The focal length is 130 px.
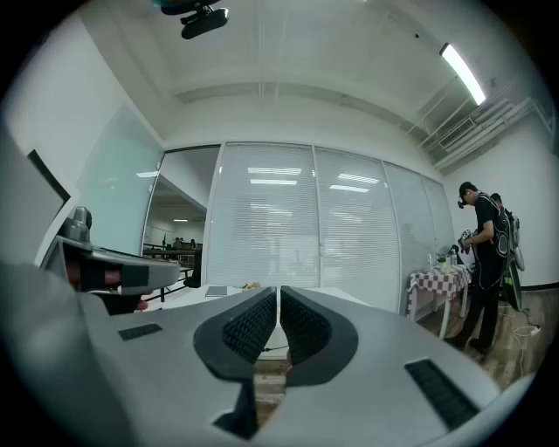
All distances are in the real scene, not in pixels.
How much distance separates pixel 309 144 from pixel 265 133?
588 mm

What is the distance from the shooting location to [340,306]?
68 mm

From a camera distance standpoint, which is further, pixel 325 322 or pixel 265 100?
pixel 265 100

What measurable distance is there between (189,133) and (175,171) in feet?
3.79

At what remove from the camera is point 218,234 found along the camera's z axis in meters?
1.21

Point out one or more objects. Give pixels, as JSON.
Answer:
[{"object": "standing person", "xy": [486, 253]}]

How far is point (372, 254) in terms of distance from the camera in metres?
1.27

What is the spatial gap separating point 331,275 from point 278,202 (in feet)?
2.96

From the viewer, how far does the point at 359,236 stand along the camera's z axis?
4.278 feet

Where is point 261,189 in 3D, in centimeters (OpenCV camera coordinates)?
(-18.2, -35.2, 135.1)

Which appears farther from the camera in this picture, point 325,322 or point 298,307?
point 298,307

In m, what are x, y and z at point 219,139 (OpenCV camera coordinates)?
(-0.763, -1.075, 1.446)

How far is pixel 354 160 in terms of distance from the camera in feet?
5.08

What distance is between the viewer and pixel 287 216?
51.28 inches

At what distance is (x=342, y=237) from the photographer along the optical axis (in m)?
1.29

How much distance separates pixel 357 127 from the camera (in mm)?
1720

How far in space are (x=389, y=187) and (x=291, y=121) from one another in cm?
168.2

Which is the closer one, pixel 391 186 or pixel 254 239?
pixel 254 239
